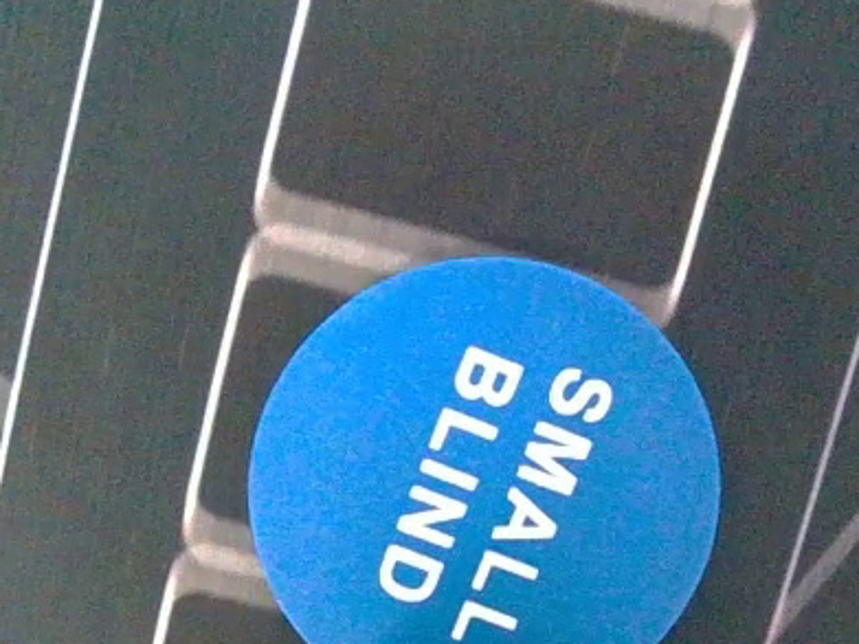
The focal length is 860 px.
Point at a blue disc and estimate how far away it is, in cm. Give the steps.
Position in the image: (488, 456)
Edges: (278, 385), (692, 592)
Size in the image = sqrt((692 - 278)^2 + (592 - 385)^2) = 463 px
Actual size: about 4.5 cm
Distance from the camera = focal length * actual size / size in the image = 860 * 4.5 / 463 = 8.4 cm
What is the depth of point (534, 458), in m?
0.08
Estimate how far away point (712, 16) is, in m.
0.09
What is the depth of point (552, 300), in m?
0.08
